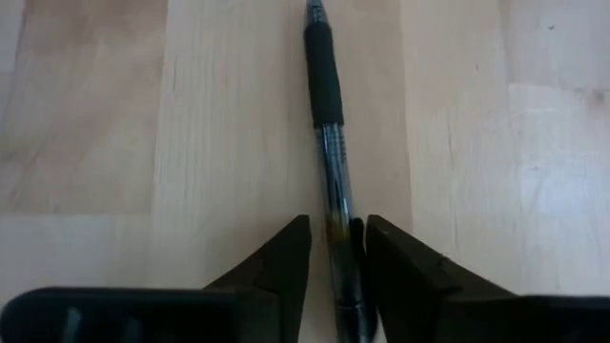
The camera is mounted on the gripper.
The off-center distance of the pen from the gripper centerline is 3 mm to the right.
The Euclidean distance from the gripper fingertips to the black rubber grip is 48 mm.
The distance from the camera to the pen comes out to 87 mm.
